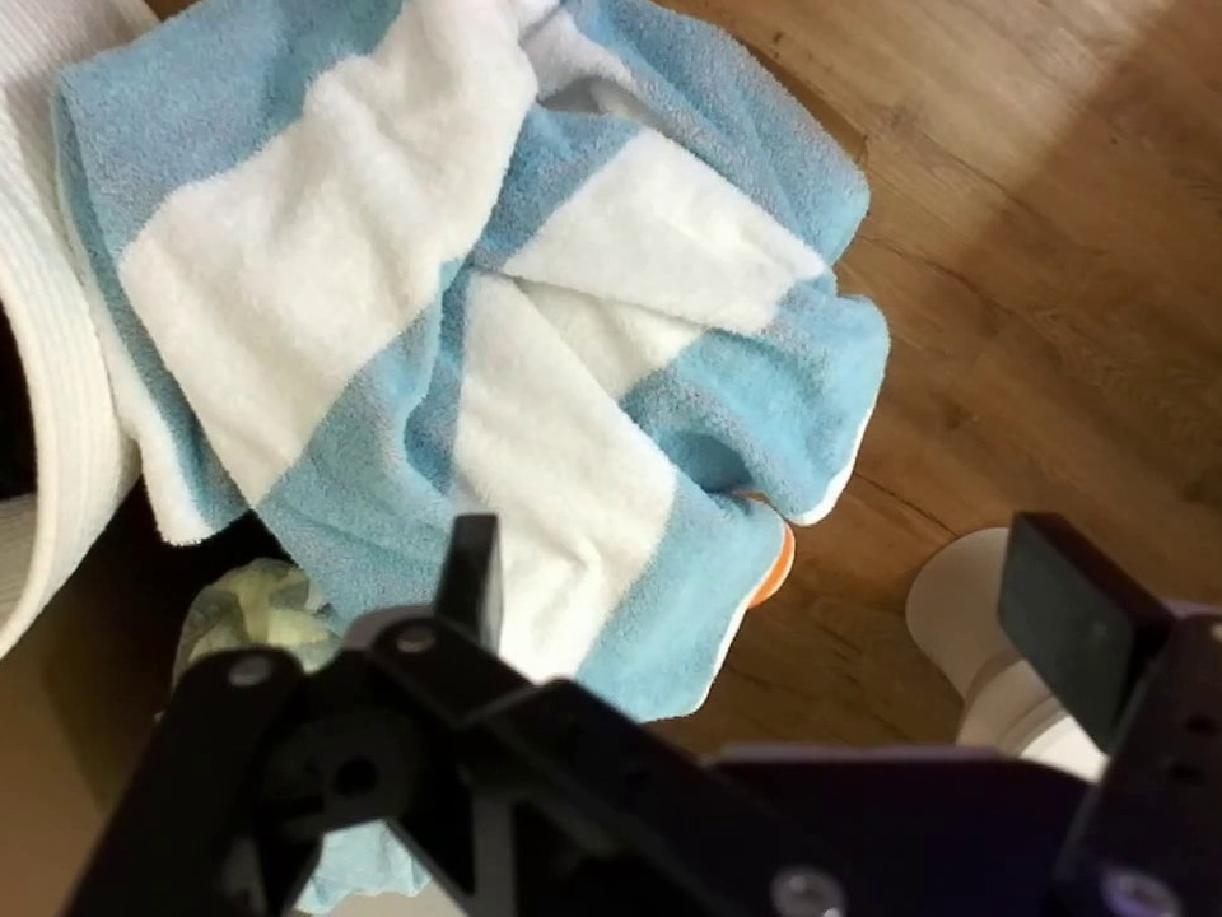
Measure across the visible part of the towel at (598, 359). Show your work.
Real size ≈ 35.5 cm
Edge pixels: (108, 359), (884, 359)
Size in the image = 884 - 108 = 776 px
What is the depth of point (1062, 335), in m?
1.194
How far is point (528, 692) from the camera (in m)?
0.098
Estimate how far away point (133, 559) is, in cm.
65.3
